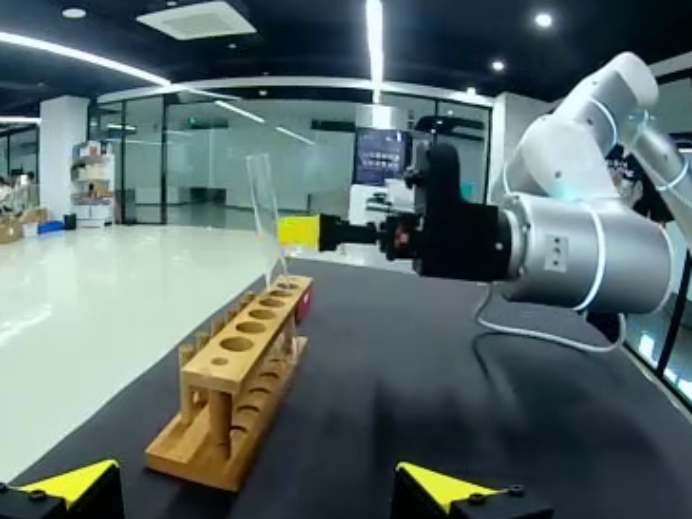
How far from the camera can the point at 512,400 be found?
0.391 m

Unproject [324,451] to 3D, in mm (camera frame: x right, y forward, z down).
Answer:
(-13, 279, 145)

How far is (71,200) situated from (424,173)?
21.991 ft

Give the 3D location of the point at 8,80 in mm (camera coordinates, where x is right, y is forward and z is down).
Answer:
(-4557, 3809, -2891)

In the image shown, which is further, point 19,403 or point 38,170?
point 38,170

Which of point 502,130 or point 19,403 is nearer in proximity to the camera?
point 19,403

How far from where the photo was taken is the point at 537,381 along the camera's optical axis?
0.444 metres

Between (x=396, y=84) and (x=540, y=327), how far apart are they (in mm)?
5672

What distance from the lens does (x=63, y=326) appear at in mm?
2297

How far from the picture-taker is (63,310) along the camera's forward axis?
8.393 ft

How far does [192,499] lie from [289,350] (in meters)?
0.214

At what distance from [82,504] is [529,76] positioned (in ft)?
18.293

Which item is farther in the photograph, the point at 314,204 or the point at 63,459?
the point at 314,204

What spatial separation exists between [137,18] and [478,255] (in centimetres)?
436.5

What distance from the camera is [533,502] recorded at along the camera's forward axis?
0.070 m

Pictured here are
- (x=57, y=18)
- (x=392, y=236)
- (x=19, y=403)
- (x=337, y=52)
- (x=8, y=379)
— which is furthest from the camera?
(x=337, y=52)

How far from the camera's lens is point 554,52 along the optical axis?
357.1 cm

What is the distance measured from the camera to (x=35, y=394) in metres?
1.464

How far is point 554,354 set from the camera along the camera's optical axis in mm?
540

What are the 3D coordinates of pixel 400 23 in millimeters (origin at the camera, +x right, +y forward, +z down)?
(674, 3715, -2512)

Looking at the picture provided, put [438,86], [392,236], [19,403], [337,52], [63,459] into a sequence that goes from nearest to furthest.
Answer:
1. [63,459]
2. [392,236]
3. [19,403]
4. [337,52]
5. [438,86]

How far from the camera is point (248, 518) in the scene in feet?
0.659

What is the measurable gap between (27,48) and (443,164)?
537.9cm
